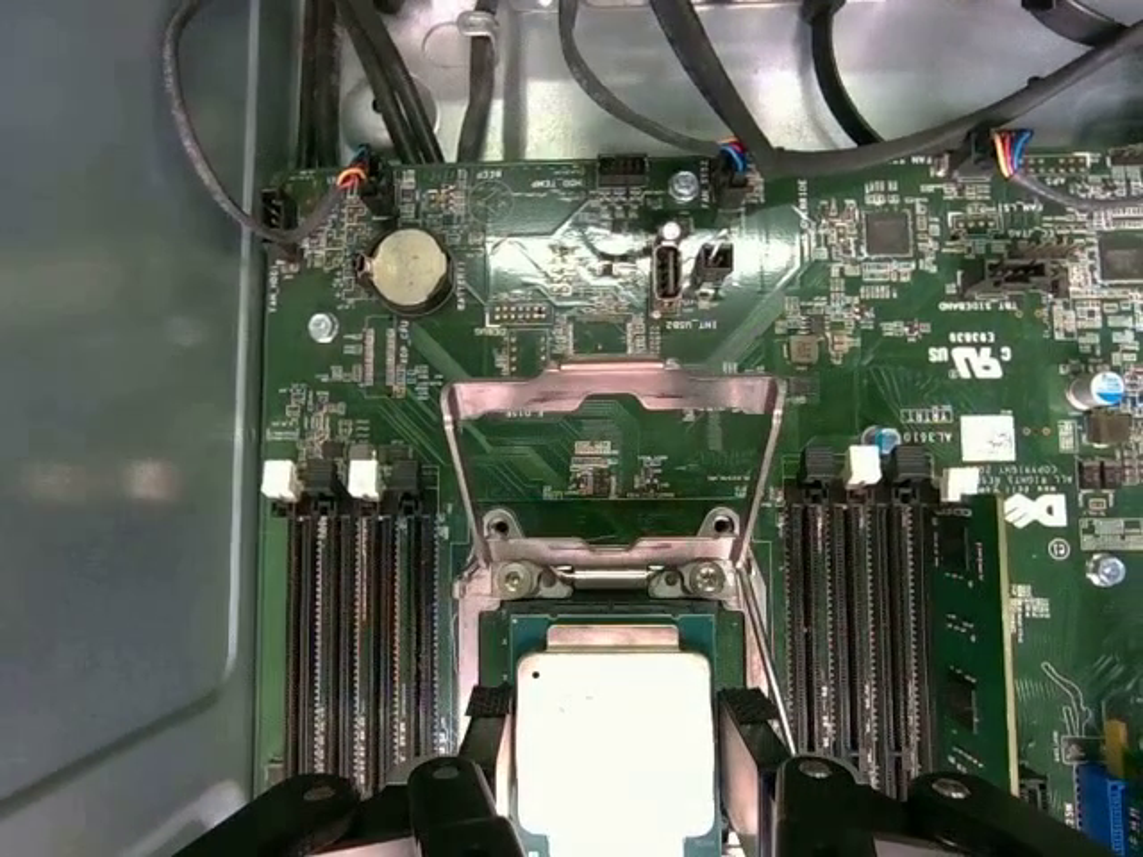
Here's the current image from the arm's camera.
What would you say the width of the chip near (886, 227) is? Probably around 1.2 centimeters.
Give the depth of the chip near (886, 227) relative to the camera. Roughly 18.0 centimeters from the viewpoint.
